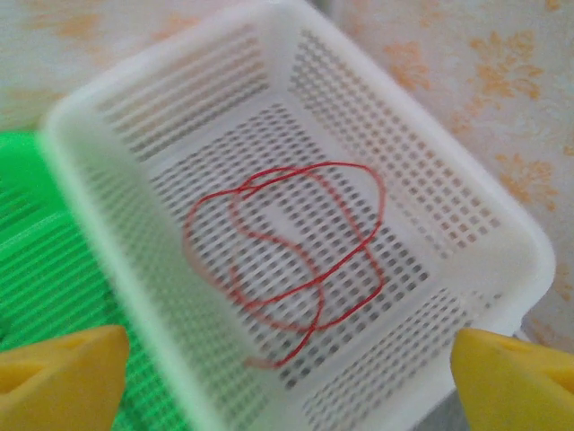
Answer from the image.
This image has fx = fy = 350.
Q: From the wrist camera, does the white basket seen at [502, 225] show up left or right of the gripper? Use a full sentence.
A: Relative to my fingers, the white basket seen at [502, 225] is on my right.
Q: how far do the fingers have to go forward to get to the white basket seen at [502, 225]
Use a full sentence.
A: The fingertips would draw even with the white basket seen at [502, 225] after a forward move of 16.0 cm.
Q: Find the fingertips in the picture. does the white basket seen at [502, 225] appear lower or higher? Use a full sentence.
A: The white basket seen at [502, 225] is higher in the picture.
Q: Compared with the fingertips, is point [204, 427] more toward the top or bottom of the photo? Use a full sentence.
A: Point [204, 427] is nearer the bottom of the photo than the fingertips.
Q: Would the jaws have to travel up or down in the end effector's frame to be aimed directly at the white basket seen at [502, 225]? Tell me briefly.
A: Move down.
